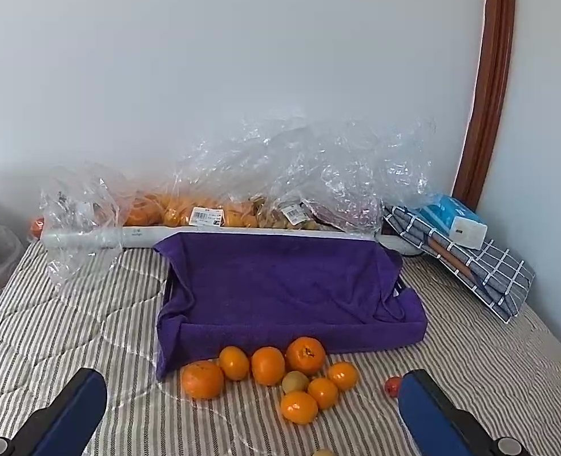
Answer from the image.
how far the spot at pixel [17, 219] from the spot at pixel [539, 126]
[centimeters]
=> 114.5 centimeters
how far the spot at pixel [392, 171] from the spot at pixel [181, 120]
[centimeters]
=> 38.5 centimeters
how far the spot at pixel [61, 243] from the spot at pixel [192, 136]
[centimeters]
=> 31.6 centimeters
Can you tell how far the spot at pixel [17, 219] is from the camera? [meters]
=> 0.598 meters
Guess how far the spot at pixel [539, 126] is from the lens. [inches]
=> 23.4 inches
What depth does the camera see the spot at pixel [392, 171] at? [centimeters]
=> 56.3 centimeters
